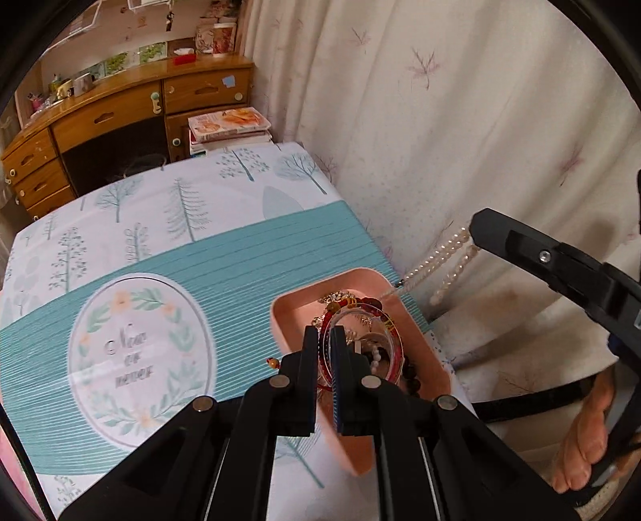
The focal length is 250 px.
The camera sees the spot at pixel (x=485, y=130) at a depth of 21.4 cm.
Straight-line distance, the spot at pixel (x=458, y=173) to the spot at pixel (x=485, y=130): 7.9 cm.
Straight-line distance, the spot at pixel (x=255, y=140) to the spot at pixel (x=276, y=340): 68.2 cm.
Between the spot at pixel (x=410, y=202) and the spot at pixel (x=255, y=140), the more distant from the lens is the spot at pixel (x=255, y=140).
